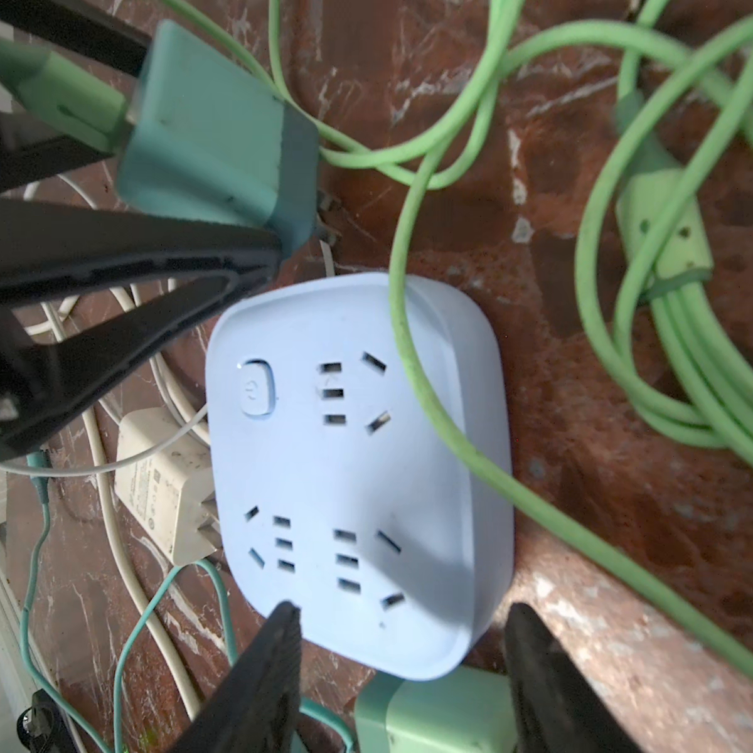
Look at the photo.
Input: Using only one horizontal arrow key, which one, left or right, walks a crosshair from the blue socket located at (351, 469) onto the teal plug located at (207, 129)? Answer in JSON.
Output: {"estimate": "left"}
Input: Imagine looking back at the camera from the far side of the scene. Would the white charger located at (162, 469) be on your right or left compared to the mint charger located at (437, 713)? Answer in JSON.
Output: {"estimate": "right"}
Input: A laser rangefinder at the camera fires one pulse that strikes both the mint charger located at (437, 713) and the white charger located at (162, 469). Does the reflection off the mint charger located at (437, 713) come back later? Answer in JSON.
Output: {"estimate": "no"}
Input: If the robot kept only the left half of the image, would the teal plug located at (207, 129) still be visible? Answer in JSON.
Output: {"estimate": "yes"}
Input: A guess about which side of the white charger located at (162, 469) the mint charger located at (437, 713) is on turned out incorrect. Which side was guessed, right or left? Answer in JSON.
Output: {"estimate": "left"}
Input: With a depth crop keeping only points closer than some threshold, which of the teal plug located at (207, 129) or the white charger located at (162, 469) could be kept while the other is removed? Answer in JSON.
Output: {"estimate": "the teal plug"}
